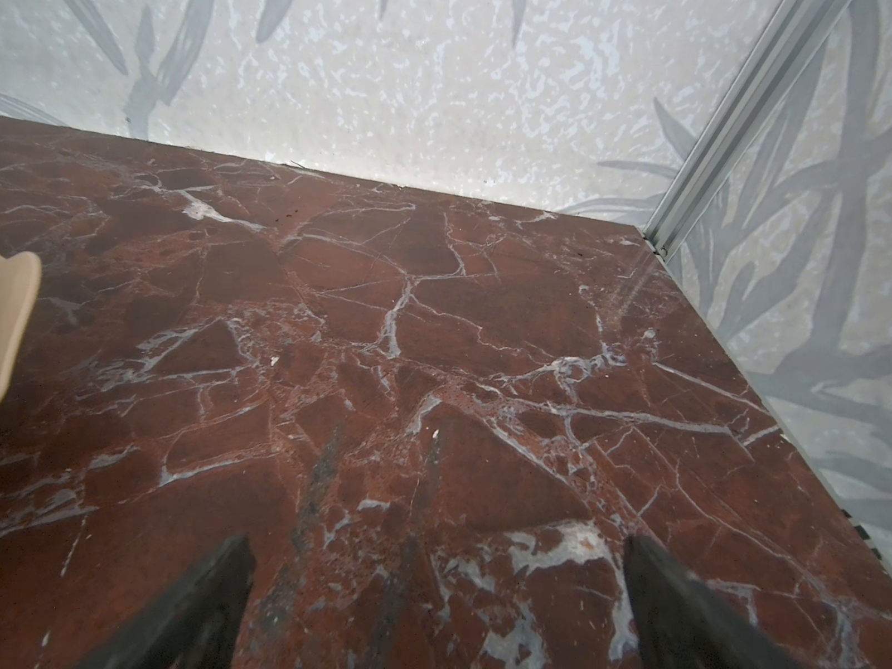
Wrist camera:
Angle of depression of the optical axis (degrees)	43
